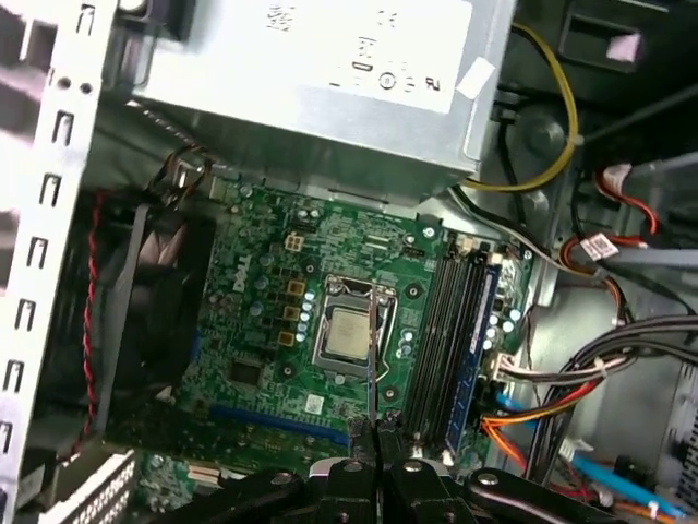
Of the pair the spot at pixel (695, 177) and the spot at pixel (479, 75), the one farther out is the spot at pixel (695, 177).
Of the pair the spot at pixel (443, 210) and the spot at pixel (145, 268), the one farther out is the spot at pixel (443, 210).
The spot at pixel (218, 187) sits 0.29m from the camera.
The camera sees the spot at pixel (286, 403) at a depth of 0.31m.
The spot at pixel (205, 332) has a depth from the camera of 0.31m.
